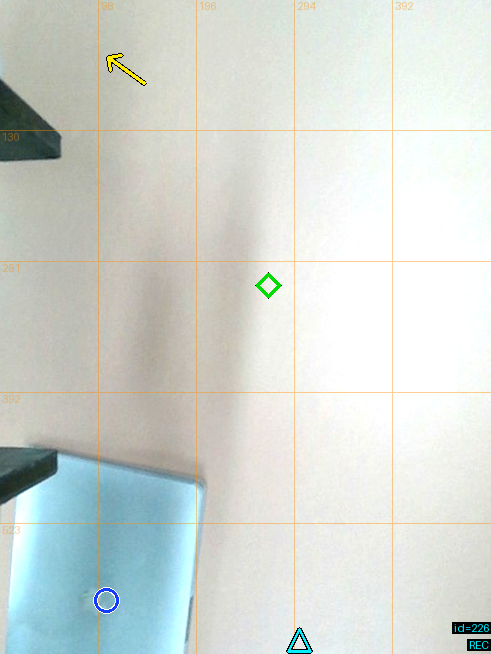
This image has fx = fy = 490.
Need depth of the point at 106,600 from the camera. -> Along the camera's viewing axis, the point at 106,600 is 51.7 centimeters out.
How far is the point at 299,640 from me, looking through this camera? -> The range from the camera to the point at 299,640 is 48.8 centimeters.
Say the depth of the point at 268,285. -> The camera sees the point at 268,285 at a depth of 47.6 centimeters.
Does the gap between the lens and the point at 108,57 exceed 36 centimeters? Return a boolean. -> True
